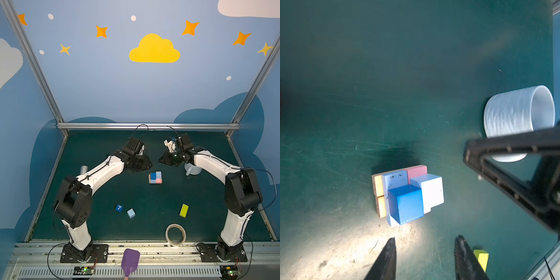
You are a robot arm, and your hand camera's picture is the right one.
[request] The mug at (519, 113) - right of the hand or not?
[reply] yes
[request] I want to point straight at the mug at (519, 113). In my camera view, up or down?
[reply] up
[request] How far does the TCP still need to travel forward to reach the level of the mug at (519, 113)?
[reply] 7.6 inches
